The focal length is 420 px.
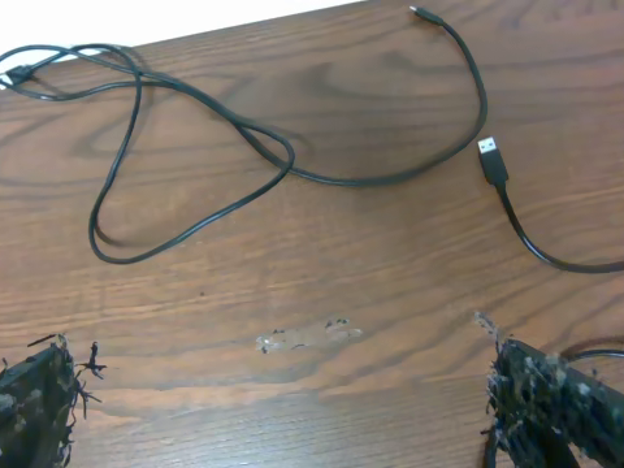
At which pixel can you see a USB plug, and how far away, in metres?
(490, 155), 0.356 metres

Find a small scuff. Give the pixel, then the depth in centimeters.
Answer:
(308,334), 33.0 centimeters

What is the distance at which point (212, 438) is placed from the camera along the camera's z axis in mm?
311

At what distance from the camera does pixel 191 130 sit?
14.98 inches

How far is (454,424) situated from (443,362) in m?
0.04

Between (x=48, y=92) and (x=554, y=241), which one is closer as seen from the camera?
(x=554, y=241)

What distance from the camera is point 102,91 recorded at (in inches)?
15.54

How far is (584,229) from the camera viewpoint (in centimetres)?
34.7

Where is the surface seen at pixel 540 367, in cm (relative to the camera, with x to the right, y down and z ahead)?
(4.2, 2.5, 8.2)

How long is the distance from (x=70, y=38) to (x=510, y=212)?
1.387 ft

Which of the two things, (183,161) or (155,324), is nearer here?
(155,324)

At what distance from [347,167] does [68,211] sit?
254 mm

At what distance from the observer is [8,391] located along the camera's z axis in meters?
0.07

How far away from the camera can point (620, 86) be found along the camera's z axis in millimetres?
379

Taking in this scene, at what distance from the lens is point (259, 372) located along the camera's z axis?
323 millimetres

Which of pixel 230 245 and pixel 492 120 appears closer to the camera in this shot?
pixel 230 245

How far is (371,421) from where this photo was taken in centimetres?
31.3

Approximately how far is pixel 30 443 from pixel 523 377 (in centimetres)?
9.6

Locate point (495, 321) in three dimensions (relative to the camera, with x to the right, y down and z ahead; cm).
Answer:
(13.7, 6.6, 33.0)
